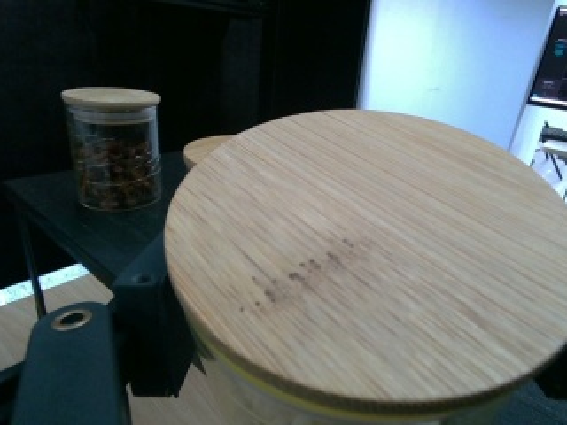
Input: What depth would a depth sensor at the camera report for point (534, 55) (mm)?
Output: 1368 mm
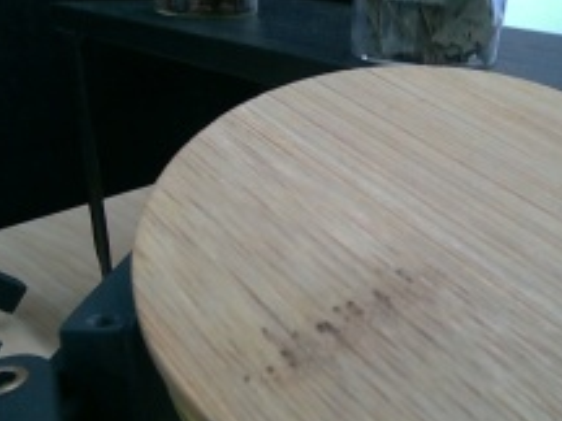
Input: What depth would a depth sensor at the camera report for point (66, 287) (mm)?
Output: 479 mm
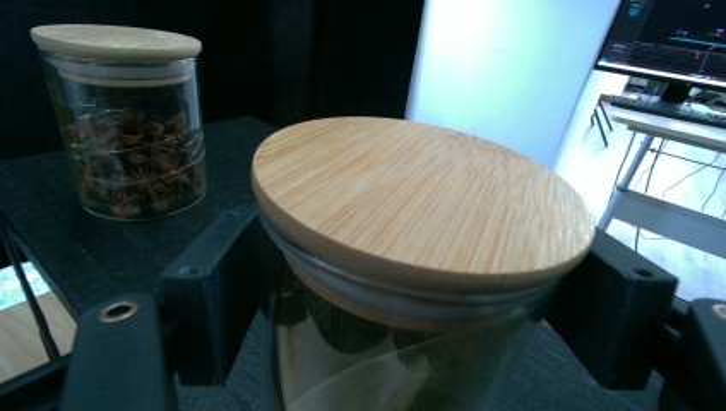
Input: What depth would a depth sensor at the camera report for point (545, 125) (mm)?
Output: 1524 mm
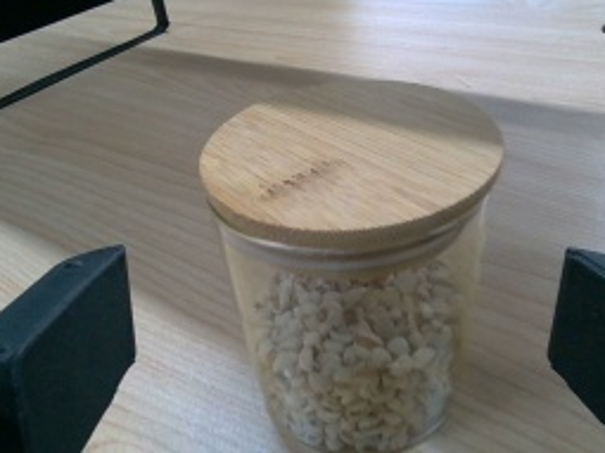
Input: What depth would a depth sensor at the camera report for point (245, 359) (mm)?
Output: 173 mm
